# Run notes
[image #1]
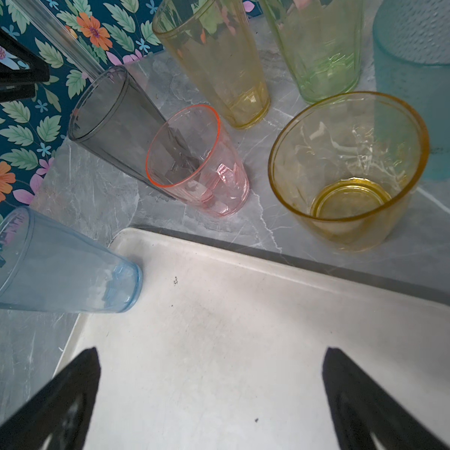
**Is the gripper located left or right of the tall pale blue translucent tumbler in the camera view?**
Right

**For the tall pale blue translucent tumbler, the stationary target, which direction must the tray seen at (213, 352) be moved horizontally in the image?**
Left

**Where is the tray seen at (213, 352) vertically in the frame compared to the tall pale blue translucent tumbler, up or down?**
Down

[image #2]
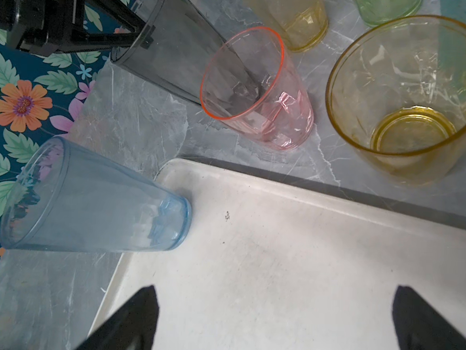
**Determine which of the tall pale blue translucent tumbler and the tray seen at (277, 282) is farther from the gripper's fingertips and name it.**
The tall pale blue translucent tumbler

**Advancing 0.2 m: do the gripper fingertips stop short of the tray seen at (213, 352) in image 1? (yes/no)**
No

